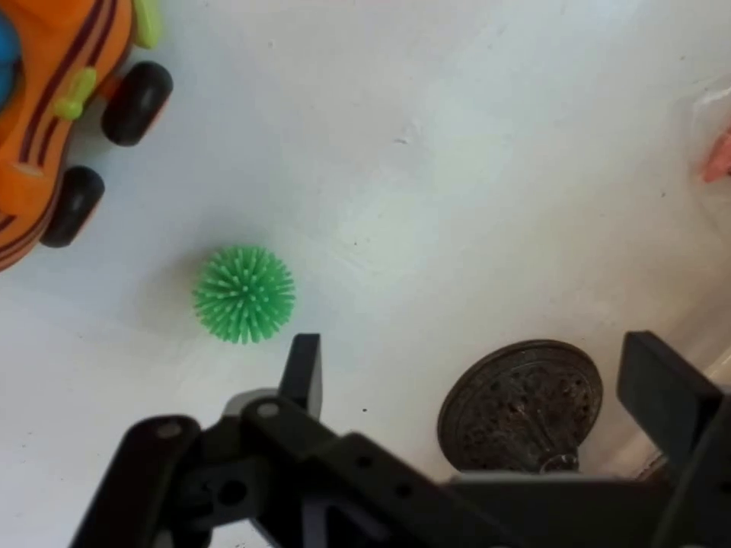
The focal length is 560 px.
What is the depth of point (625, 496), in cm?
9.2
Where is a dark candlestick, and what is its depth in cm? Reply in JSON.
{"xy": [522, 403], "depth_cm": 28.6}
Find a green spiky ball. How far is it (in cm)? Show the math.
Pixel: (245, 294)
Edge pixels: (192, 294), (294, 294)
Size in the image = 294 - 192 = 102 px
Real size ≈ 3.7 cm
Distance from the camera = focal length · real size / size in the image = 560 · 3.7 / 102 = 20.3 cm
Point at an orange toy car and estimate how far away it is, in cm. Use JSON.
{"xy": [7, 221], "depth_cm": 14.5}
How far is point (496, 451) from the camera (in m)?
0.294
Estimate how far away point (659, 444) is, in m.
0.140
